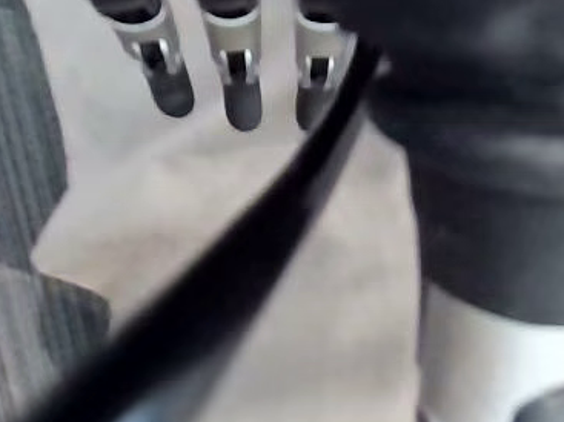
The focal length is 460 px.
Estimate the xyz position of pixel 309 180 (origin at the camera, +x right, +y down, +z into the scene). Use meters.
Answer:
(0.006, -0.006, 0.094)

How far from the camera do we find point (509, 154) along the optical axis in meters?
0.06

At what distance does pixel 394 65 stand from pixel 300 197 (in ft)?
0.13

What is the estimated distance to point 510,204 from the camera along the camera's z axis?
0.194 feet

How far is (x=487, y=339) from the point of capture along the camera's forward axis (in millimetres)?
68

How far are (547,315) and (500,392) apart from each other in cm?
1.4

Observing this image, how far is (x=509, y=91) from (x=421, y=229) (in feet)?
0.08

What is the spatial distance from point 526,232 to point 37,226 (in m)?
0.60

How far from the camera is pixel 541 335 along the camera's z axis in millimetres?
65

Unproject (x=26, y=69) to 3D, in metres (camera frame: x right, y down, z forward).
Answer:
(-0.309, -0.173, 0.570)

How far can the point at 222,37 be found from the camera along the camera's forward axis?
16.9cm

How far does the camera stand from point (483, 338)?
0.223 feet

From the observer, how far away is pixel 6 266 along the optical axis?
1.831ft

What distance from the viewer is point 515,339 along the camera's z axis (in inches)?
2.60

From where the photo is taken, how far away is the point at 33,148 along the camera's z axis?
57.4cm

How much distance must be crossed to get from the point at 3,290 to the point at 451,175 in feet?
2.00

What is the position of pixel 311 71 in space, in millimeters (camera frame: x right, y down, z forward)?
(9, -45, 146)
